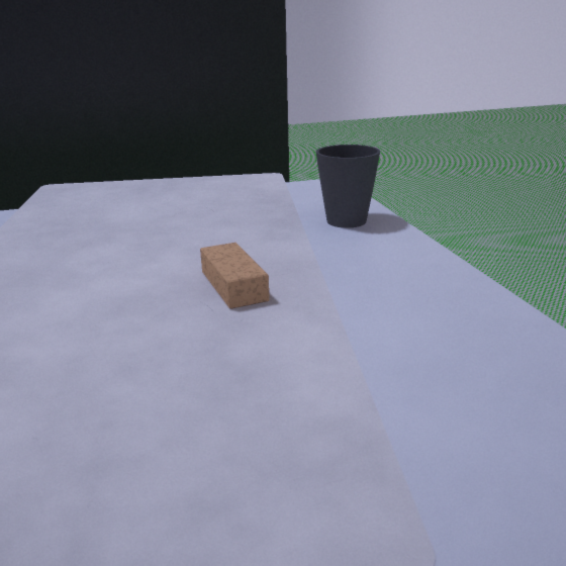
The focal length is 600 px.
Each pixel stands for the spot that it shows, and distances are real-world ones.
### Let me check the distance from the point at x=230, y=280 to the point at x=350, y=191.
6.8 inches.

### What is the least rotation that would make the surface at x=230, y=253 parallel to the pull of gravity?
90°.

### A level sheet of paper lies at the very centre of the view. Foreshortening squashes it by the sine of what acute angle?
25°.

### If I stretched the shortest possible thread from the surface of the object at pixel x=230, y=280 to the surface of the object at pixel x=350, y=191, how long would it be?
4.4 inches.

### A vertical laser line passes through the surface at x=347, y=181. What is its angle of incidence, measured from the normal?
81°.

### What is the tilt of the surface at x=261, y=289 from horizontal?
90°.

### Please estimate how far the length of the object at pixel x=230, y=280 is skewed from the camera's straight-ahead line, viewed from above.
22°.

